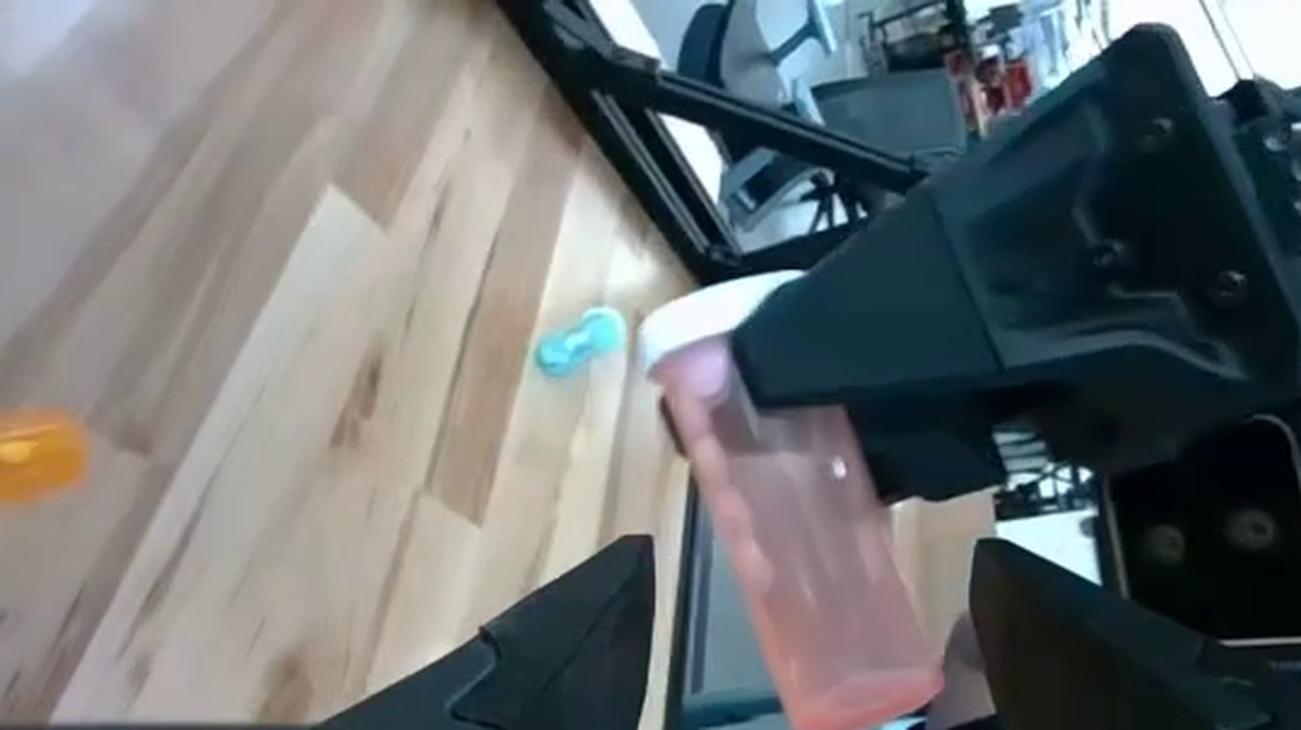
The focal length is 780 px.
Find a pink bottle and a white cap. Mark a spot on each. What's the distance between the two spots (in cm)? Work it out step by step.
Pink bottle: at (803, 519), depth ≈ 11.5 cm
White cap: at (707, 314), depth ≈ 11.4 cm
Difference across the image ≈ 3.3 cm
Depth difference = 11.5 - 11.4 = 0.1 cm
Straight-line distance = sqrt(difference across the image^2 + depth difference^2) = sqrt(3.3^2 + 0.1^2) = 3.3 cm
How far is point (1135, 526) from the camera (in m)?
0.156
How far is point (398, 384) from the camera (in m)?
0.349
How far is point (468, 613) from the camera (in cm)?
36.1
